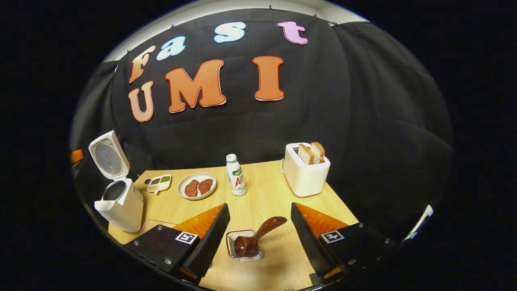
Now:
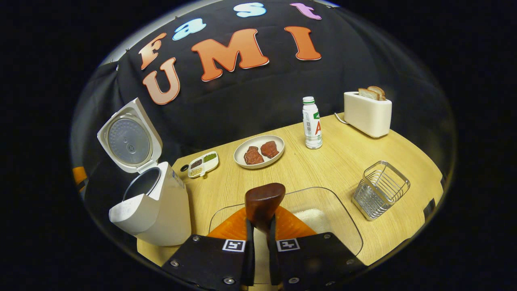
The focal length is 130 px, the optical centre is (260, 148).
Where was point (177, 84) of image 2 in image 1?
[151, 108]
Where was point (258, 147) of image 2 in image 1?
[199, 182]
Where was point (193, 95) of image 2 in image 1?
[162, 121]
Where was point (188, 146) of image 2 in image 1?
[157, 159]
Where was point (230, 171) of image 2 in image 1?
[174, 196]
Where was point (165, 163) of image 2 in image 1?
[130, 180]
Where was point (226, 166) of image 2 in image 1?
[173, 191]
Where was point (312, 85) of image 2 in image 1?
[268, 127]
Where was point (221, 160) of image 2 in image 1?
[172, 184]
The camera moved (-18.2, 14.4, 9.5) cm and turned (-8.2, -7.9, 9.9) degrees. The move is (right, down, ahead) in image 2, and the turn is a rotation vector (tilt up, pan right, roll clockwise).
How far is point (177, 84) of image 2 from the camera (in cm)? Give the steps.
Match in image 1: (151, 108)
Lens distortion: too large to triangulate
Estimated depth ~ 51.9 cm
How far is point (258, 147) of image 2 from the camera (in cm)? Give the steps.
Match in image 1: (199, 182)
Lens distortion: too large to triangulate
Estimated depth ~ 52.7 cm
